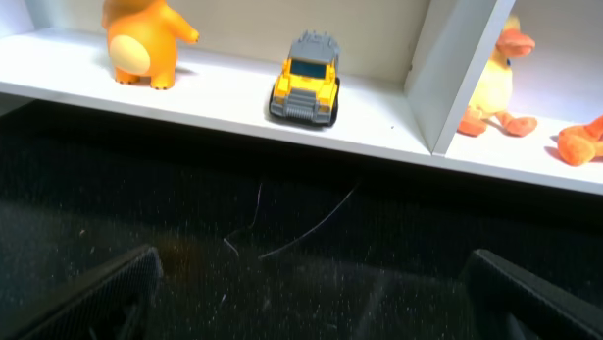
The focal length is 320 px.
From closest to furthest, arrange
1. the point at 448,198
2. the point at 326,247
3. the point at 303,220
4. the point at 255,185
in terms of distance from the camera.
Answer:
the point at 326,247, the point at 303,220, the point at 255,185, the point at 448,198

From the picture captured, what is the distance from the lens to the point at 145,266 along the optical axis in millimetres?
92

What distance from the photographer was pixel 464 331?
255 mm

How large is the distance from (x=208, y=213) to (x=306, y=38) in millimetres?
197

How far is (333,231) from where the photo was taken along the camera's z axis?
33.1 cm

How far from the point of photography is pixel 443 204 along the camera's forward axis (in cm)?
39.7

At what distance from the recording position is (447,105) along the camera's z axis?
0.937ft

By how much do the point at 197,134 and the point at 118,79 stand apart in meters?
0.14

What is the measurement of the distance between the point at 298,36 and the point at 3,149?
39.0 centimetres

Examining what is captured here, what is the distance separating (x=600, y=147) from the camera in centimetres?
31.1

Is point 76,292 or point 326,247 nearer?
point 76,292

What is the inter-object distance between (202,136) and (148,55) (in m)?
0.17

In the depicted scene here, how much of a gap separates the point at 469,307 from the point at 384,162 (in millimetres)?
226

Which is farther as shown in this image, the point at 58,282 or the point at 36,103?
the point at 36,103

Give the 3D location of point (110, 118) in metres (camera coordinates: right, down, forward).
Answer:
(-0.282, -0.076, 0.460)

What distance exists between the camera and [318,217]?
0.34 meters

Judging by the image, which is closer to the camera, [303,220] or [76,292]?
[76,292]

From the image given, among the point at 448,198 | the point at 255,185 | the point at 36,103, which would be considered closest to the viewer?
the point at 255,185

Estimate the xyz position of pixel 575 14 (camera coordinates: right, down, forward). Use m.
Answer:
(0.299, -0.170, 0.355)

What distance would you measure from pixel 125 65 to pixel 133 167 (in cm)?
12.2

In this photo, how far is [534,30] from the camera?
364 millimetres

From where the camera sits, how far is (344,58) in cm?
44.1

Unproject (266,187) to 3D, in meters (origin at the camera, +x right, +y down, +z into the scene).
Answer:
(-0.042, 0.020, 0.377)
